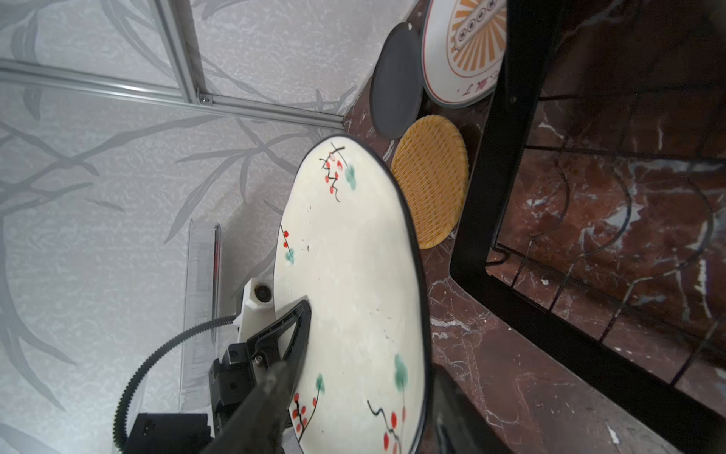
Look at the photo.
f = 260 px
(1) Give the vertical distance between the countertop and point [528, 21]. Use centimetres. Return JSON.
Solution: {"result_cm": 6.0}
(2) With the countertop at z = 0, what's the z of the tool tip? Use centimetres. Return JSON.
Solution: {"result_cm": 22.5}
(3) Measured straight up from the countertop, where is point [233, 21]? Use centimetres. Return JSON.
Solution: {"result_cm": 27.7}
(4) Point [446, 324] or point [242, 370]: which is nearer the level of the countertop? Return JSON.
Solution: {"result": "point [446, 324]"}
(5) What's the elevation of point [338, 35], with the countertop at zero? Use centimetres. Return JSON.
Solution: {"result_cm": 8.4}
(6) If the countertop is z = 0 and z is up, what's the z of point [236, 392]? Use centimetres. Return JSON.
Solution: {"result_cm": 26.9}
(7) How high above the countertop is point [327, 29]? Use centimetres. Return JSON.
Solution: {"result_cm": 10.9}
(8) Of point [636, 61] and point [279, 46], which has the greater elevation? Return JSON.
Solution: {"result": "point [279, 46]"}
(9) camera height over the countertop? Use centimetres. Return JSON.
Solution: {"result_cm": 26.0}
